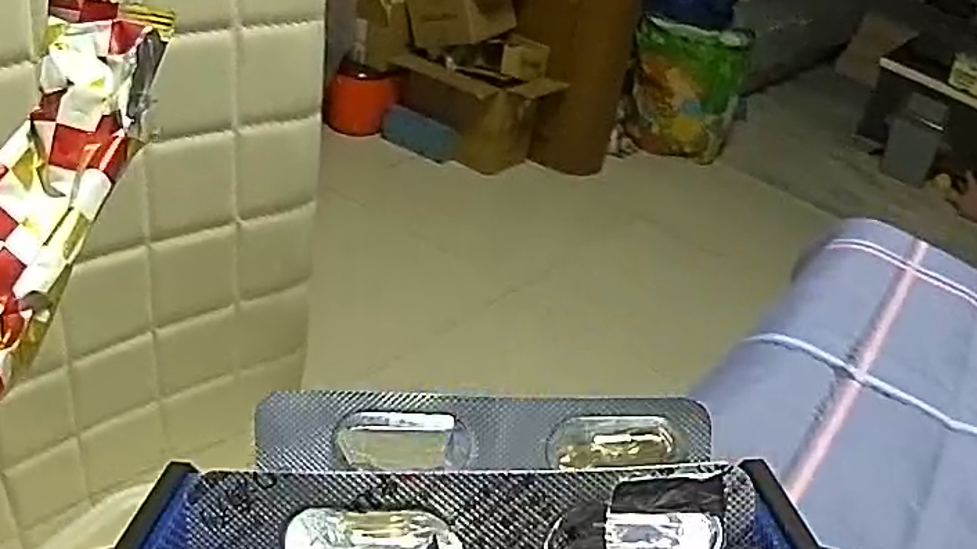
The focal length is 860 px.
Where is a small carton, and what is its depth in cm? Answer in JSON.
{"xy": [494, 116], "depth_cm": 228.9}
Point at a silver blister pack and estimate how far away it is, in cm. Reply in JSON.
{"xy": [341, 429], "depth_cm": 13.0}
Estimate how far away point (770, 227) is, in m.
2.42
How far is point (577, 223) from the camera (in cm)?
221.1
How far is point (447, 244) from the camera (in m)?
2.02
